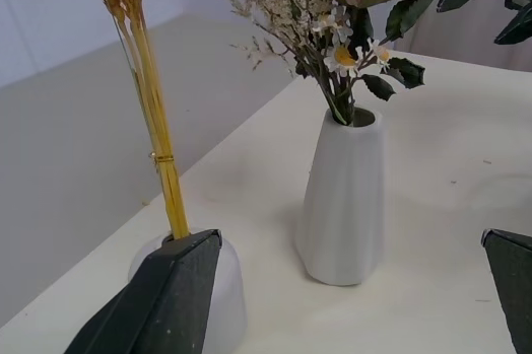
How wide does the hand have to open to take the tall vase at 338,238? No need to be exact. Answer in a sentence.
From the image, the width of the tall vase at 338,238 is estimated at 6 centimetres.
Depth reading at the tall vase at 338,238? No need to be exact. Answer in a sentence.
The photo places the tall vase at 338,238 at a depth of 30 centimetres.
